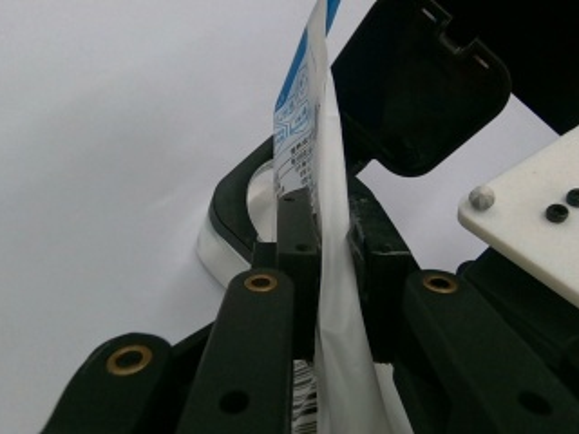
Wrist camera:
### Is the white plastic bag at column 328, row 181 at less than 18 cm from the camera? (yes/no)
yes

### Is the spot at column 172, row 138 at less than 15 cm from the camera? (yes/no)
no

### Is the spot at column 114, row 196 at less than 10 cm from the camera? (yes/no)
no

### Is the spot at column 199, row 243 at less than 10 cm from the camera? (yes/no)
no

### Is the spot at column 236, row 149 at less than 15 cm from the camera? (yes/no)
no

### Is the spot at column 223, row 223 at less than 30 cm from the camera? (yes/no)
yes

